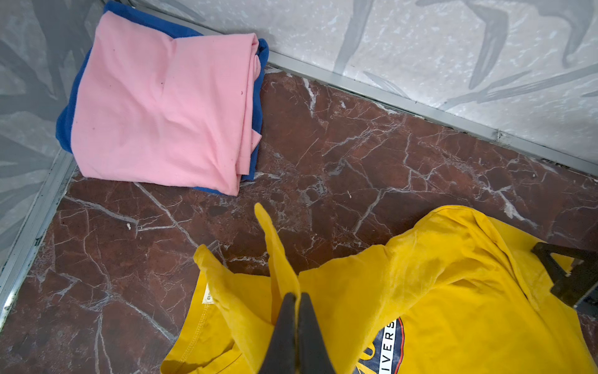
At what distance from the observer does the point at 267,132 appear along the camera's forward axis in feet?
1.097

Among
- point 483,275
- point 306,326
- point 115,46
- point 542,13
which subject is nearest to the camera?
point 306,326

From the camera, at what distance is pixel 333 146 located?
13.44 inches

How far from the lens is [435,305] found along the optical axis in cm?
31.8

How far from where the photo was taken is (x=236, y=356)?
0.900 ft

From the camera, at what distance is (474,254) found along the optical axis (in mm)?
322

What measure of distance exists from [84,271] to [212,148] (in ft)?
0.763

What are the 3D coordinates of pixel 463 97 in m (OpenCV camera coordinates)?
(0.281, -0.141, 0.354)

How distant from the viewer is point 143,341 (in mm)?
276

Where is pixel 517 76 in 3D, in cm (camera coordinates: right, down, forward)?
(31.3, -14.6, 29.7)

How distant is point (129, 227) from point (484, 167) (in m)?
0.571

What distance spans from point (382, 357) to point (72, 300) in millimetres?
429

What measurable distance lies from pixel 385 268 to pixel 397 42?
292mm

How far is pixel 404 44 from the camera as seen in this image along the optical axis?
0.986 ft

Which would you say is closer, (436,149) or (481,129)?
(436,149)

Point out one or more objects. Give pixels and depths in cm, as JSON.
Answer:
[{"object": "blue t-shirt", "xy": [263, 52], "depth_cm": 31.2}, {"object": "table", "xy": [356, 146], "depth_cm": 34.5}, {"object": "pink t-shirt", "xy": [161, 103], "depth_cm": 28.5}]

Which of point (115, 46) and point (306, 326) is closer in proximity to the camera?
point (306, 326)

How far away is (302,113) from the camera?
0.345 metres
